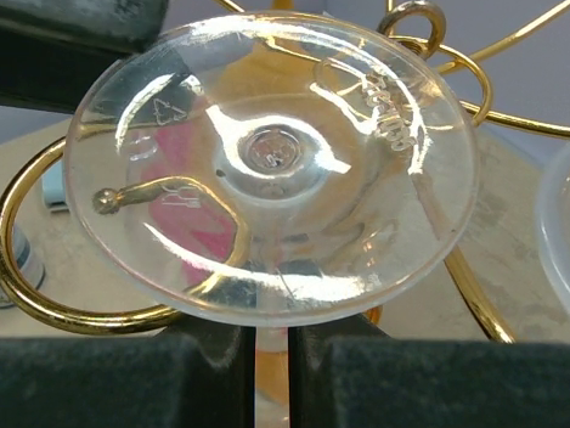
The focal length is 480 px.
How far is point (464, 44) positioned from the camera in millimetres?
626

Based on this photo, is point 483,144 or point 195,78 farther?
point 483,144

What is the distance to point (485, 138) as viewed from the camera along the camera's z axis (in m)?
0.62

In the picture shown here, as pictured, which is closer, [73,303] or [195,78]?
[195,78]

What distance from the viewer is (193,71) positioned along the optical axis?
115 millimetres

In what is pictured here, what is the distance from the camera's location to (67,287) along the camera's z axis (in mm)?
467

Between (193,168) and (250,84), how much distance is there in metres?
0.03

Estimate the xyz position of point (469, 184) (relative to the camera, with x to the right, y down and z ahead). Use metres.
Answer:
(0.039, -0.006, 0.101)

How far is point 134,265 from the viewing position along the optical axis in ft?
0.29

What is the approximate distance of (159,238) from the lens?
0.09m

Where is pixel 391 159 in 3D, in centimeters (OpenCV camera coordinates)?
(2.4, -1.2, 10.6)

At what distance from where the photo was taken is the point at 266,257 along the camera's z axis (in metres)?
0.09

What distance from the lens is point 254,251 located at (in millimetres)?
94

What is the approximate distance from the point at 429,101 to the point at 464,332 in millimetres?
381

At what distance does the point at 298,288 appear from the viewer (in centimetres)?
9.0

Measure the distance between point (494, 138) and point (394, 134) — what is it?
1.869 ft

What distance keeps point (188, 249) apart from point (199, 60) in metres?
0.05

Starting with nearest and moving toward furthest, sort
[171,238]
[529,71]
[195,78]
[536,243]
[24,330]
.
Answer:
[171,238]
[195,78]
[24,330]
[536,243]
[529,71]

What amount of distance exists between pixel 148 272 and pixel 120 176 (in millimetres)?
24

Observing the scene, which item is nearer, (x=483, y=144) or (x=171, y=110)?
(x=171, y=110)

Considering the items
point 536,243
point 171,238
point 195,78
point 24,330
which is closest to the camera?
point 171,238

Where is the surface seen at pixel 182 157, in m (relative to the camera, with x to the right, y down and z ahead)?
(-0.023, -0.012, 0.105)

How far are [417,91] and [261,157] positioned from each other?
0.04 m
